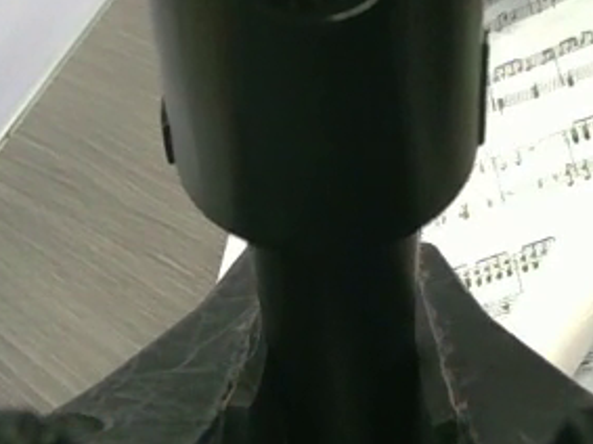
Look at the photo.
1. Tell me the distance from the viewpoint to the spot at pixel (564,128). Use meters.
0.408
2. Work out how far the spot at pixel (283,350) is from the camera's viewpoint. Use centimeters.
9.6
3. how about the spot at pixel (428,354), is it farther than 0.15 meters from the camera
no
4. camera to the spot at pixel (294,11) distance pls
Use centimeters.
6.3
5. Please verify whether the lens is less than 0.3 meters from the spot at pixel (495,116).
no
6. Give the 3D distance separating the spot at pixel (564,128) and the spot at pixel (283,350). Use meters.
0.341
